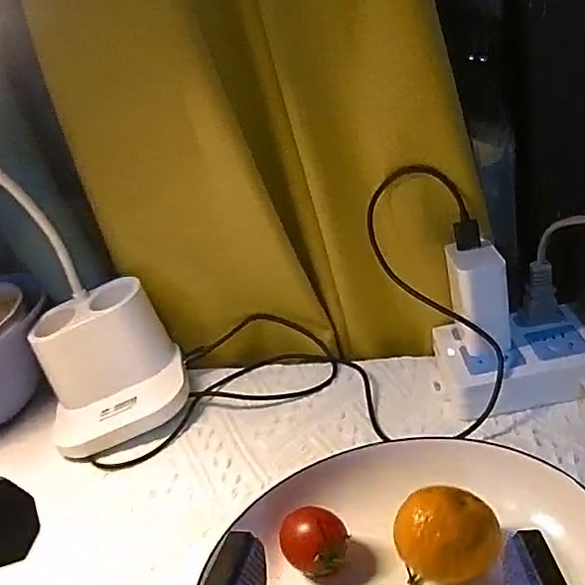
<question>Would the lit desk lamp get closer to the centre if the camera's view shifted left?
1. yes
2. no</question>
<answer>1. yes</answer>
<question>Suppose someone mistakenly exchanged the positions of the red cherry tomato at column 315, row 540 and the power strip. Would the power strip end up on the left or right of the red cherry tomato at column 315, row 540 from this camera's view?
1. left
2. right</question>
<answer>1. left</answer>
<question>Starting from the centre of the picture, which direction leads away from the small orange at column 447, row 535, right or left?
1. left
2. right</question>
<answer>1. left</answer>
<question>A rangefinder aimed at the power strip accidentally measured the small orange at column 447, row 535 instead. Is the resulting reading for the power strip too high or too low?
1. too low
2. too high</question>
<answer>1. too low</answer>
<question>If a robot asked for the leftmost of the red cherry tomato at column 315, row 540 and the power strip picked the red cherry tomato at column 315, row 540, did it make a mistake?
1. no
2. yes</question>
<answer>1. no</answer>
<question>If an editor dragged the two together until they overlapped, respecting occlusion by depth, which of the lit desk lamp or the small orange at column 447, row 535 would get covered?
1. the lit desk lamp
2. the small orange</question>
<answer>1. the lit desk lamp</answer>
